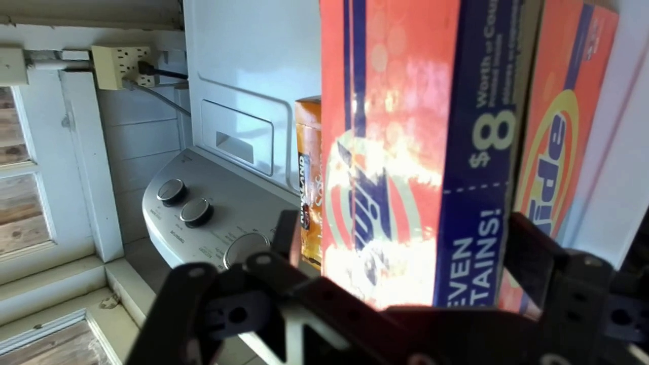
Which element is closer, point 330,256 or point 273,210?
point 330,256

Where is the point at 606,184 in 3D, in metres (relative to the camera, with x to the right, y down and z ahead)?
(0.232, 0.001, 0.309)

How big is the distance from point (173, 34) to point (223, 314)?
872 millimetres

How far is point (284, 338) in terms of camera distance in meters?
0.101

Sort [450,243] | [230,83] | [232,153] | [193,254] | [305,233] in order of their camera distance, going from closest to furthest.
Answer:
[450,243] → [305,233] → [193,254] → [230,83] → [232,153]

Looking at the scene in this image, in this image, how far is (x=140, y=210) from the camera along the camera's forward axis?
0.946 m

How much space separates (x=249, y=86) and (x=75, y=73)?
1.252ft

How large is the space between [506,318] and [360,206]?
0.100 meters

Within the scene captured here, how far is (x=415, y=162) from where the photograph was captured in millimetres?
144

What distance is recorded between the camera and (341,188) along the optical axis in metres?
0.202

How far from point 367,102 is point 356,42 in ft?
0.087

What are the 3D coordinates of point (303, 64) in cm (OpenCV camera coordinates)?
(-3.2, -16.6, 51.3)

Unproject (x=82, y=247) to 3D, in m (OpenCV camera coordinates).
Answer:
(-0.567, 0.148, 0.865)

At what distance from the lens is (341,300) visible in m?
0.089

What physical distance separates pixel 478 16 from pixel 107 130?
0.892m

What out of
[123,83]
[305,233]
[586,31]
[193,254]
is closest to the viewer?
[586,31]

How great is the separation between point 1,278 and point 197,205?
516 millimetres

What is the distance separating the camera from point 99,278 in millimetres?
860

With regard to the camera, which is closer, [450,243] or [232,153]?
[450,243]

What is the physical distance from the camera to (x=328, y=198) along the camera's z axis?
0.718 ft

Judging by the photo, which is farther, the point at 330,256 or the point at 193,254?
the point at 193,254

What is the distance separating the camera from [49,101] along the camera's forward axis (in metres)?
0.731

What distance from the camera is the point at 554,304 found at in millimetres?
89
